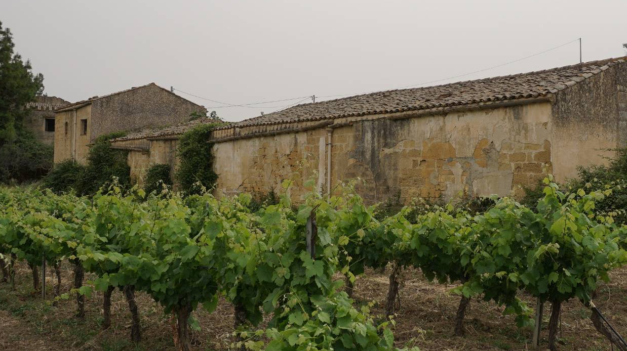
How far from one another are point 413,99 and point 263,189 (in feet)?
17.4

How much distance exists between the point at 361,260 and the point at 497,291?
1.52 metres

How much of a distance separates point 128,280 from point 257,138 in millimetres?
11678

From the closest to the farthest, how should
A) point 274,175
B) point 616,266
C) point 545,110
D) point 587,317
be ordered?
point 616,266 < point 587,317 < point 545,110 < point 274,175

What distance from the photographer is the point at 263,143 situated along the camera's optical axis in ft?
52.9

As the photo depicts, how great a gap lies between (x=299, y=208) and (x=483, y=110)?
310 inches

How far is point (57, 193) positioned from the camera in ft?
79.4

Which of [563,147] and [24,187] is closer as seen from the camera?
[563,147]

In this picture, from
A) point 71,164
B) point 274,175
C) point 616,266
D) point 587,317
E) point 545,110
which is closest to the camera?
point 616,266

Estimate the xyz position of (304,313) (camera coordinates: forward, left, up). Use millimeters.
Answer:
(3124, 42, -762)

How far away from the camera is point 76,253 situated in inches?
214

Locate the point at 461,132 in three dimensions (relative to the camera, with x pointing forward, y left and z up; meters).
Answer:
(10.99, -3.02, 0.87)

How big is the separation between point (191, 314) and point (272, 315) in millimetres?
1266

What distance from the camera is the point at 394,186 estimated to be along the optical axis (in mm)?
12432

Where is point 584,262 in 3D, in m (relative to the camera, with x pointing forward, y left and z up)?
(4.13, -2.10, -0.68)

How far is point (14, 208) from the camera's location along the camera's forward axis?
8.11 metres

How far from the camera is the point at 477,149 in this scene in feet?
35.1

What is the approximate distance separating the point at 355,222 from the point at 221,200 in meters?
1.24

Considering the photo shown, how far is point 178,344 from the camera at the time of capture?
4.89m

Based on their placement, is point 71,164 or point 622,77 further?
point 71,164

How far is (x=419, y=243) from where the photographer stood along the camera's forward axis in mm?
5267

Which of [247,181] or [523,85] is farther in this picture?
[247,181]

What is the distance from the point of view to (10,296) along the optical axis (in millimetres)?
7406
